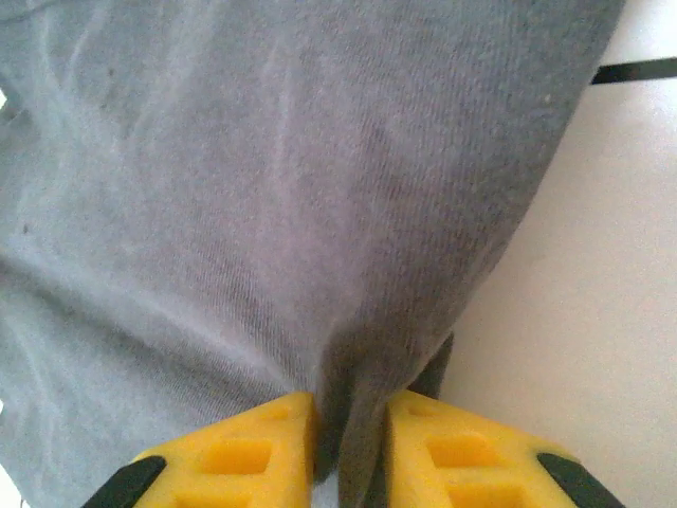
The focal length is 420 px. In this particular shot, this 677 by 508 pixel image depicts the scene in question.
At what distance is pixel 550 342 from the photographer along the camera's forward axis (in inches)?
3.64

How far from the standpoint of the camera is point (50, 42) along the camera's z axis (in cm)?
19.9

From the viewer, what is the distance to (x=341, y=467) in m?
0.090

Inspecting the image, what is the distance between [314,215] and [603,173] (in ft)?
0.220

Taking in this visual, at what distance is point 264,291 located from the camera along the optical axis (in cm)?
12.3

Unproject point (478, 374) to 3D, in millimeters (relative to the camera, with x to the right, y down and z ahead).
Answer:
(34, 28, 101)

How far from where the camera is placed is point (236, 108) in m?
0.134

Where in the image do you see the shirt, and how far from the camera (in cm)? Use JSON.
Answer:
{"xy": [264, 180], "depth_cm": 12.6}

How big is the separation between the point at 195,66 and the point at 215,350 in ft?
0.323

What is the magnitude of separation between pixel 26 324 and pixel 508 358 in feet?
0.678

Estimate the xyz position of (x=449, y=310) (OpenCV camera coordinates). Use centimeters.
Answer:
(2.4, 1.1, 9.2)

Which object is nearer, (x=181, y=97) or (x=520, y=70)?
(x=520, y=70)

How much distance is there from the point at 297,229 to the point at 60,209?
0.133 meters

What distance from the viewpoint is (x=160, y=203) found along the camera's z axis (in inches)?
5.94

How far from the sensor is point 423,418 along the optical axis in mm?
76

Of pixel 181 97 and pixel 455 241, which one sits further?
pixel 181 97

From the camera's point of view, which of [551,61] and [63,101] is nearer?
[551,61]

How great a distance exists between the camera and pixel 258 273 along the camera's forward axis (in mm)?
125
